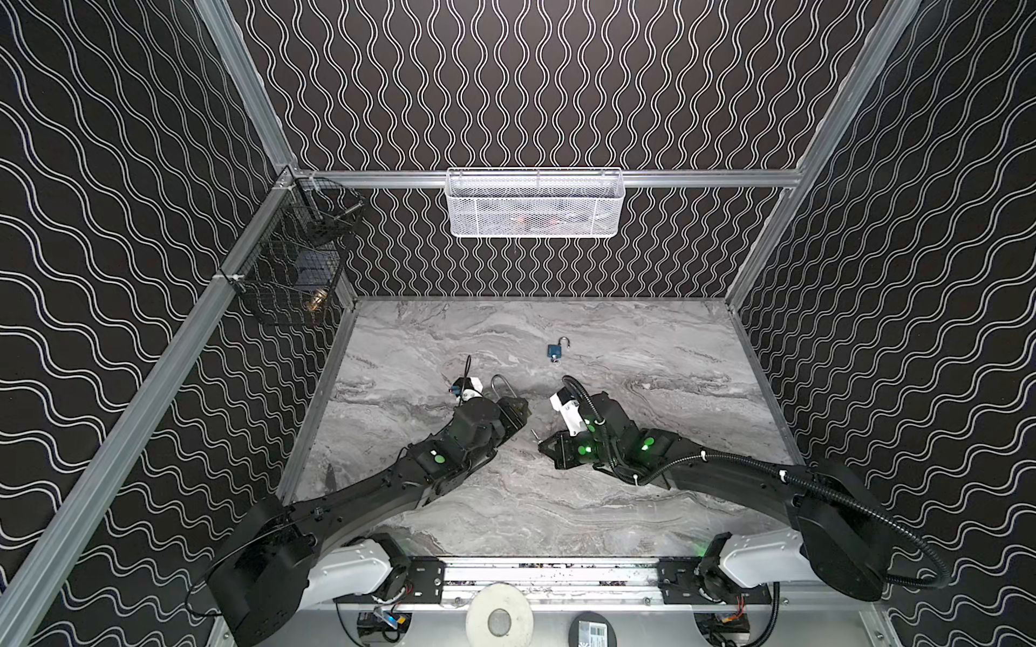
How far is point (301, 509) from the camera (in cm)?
45.6
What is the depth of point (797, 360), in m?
0.97
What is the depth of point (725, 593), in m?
0.66
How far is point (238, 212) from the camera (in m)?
0.78
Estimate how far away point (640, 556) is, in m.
0.79
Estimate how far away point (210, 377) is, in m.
0.71
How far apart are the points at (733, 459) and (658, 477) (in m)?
0.11
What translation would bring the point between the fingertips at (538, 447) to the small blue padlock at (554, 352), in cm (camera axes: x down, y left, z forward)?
-18.6, -5.4, 27.3
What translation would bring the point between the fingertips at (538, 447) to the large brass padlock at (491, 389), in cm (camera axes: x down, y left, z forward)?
-9.0, 11.3, 24.1
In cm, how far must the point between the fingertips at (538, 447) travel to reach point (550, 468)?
11.8
